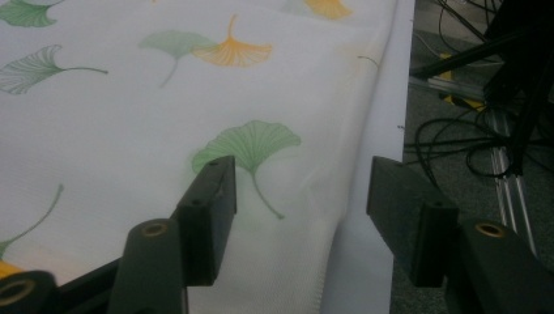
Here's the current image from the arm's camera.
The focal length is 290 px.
Out of point column 521, row 93 and point column 301, row 272, which is closer in? Answer: point column 301, row 272
How far into the scene is point column 271, row 56, counting from the camera, in meters? Digits only. Answer: 0.199
What's the depth of point column 51, row 183 in this frame, in meters? Digits only. Answer: 0.144
what depth is point column 32, row 187 at
I need it in meters. Digits only. Answer: 0.143
In this picture, how far from the camera is point column 370, row 111, in meters? Digits only. Answer: 0.176
